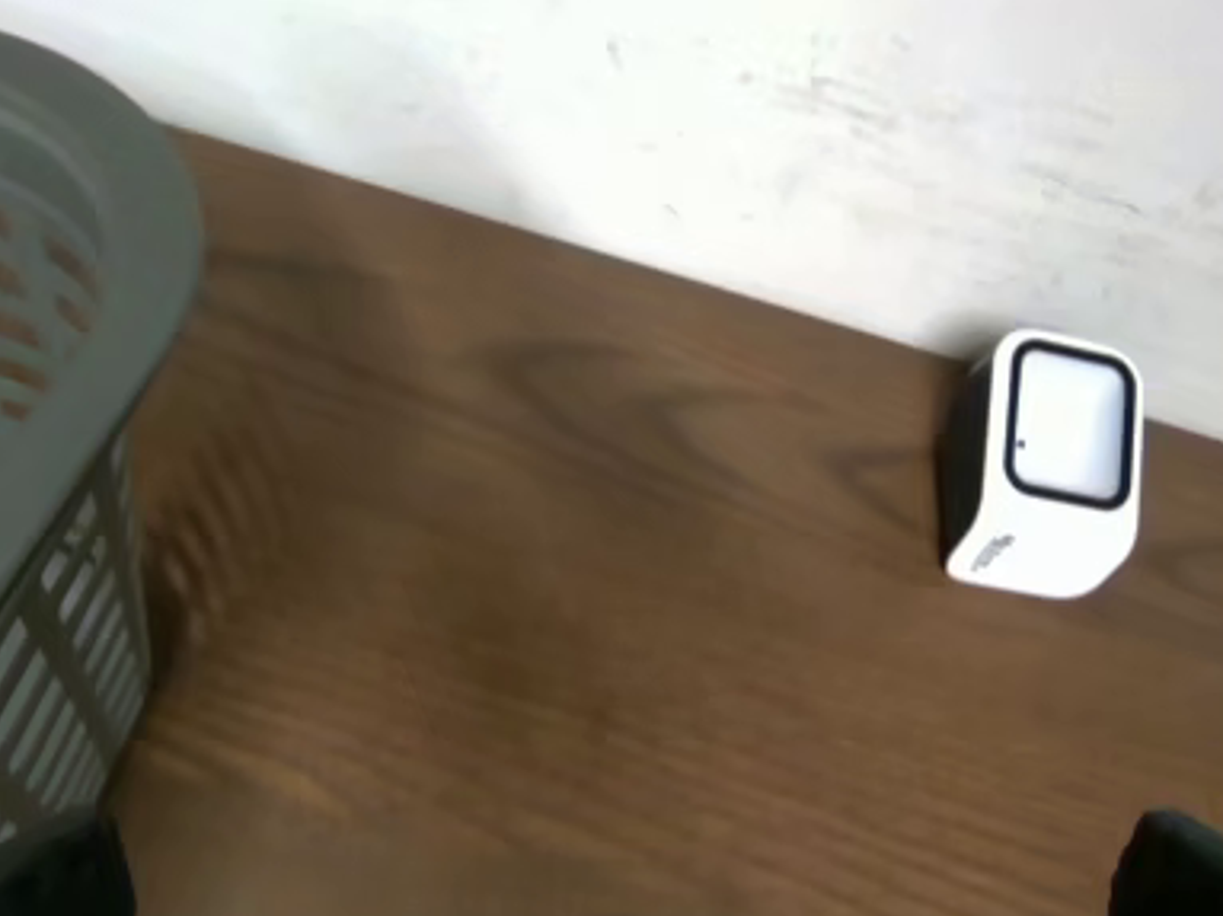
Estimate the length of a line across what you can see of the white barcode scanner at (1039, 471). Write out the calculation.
Actual size ≈ 13.8 cm
Edges: (1034, 591), (1046, 332)
Size in pixels = √((1046 − 1034)² + (591 − 332)²) = 259 px
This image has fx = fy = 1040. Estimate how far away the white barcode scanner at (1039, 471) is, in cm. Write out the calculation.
Distance = focal length × actual size ÷ size in pixels = 1040 × 13.8 ÷ 259 = 55.4 cm
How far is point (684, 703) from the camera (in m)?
0.502
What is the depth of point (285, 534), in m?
0.503
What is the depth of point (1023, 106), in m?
0.499
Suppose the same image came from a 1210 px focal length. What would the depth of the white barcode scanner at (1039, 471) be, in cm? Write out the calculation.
Distance = focal length × actual size ÷ size in pixels = 1210 × 13.8 ÷ 259 = 64.5 cm
